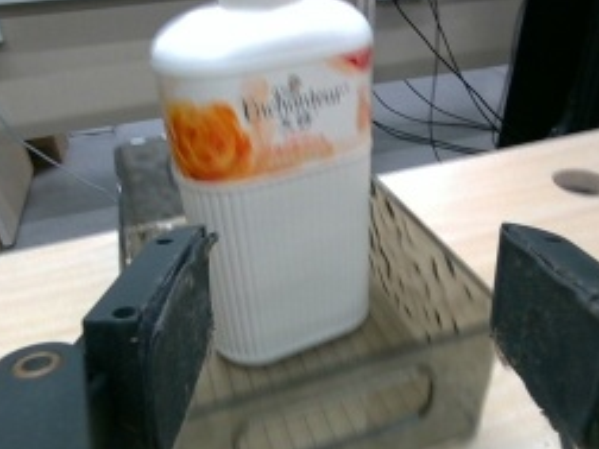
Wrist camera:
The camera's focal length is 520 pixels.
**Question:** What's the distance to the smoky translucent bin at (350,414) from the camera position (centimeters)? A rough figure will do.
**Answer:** 22 cm, roughly.

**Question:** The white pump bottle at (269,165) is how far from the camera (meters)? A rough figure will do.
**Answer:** 0.23 m or so.

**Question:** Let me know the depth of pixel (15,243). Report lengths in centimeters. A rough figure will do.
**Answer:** It's roughly 158 cm from the lens.

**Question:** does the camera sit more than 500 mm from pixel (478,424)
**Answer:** no

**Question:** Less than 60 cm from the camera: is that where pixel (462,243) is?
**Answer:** yes

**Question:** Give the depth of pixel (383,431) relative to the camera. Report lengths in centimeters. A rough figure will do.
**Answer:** Maybe 22 cm.

